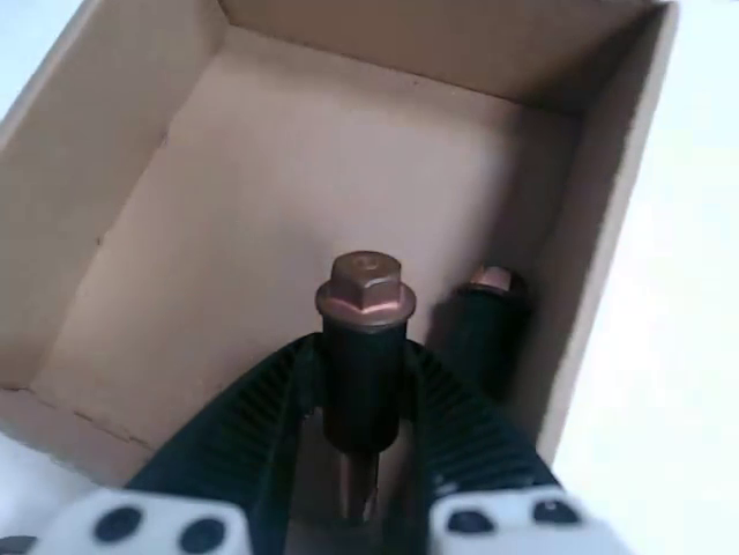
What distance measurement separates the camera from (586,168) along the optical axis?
0.567ft

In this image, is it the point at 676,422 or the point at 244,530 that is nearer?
the point at 244,530

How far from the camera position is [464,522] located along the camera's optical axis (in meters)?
0.077

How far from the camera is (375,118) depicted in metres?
0.207

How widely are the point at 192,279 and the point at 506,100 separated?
5.47 inches

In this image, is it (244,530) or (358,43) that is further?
(358,43)

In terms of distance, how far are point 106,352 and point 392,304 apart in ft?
0.391

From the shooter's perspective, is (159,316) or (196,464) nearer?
(196,464)

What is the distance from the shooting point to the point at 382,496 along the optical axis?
0.160 meters

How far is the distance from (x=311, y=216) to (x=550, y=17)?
4.15 inches

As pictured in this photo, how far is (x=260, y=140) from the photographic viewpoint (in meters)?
0.207

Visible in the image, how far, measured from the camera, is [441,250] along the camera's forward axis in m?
0.188

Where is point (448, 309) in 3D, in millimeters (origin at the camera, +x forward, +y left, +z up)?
(180, -24, -11)

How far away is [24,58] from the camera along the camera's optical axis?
8.36 inches

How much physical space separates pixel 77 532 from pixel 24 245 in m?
0.127

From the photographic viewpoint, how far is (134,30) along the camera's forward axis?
0.596ft

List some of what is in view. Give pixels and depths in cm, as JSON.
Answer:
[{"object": "cardboard box", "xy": [266, 197], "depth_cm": 20.0}]

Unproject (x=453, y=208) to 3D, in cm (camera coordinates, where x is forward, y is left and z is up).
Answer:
(19.2, -2.7, 2.6)
